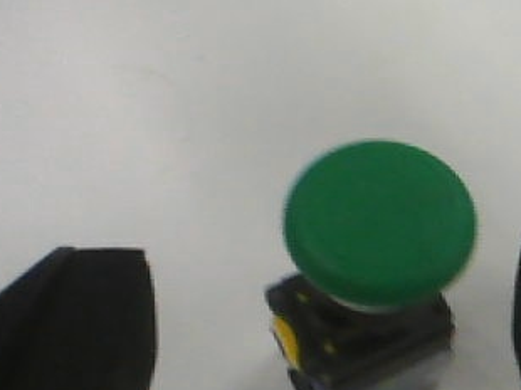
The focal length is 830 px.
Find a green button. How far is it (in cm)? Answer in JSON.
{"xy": [378, 217], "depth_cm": 17.2}
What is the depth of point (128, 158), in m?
0.27
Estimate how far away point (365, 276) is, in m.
0.16
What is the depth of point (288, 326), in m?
0.20
